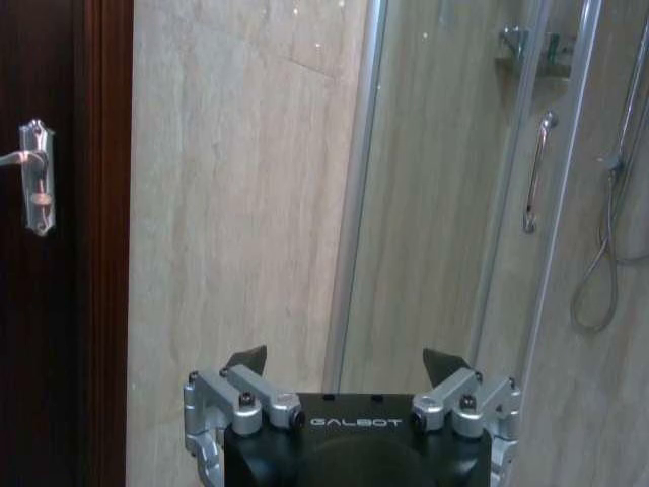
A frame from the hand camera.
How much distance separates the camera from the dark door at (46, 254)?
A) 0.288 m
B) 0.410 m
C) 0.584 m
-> C)
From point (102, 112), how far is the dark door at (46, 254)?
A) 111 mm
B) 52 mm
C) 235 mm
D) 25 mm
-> C)
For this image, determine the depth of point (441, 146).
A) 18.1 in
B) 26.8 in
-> B)
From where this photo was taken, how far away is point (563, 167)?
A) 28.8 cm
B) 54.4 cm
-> B)
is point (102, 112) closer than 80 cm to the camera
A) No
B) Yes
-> B)
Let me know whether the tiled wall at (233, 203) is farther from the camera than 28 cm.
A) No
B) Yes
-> B)
